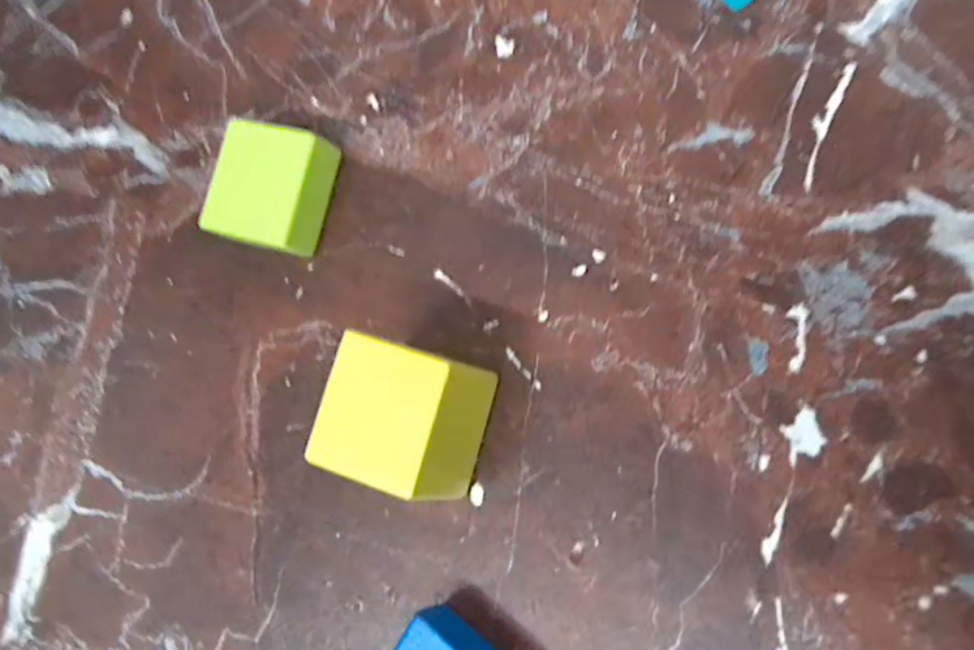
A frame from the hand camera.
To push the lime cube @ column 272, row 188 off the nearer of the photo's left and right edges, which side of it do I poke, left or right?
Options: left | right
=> right
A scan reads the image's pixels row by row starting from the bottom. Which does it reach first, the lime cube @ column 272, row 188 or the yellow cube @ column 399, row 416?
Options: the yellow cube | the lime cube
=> the yellow cube
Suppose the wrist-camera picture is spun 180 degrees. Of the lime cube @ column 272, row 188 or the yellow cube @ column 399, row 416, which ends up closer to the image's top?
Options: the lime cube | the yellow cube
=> the yellow cube
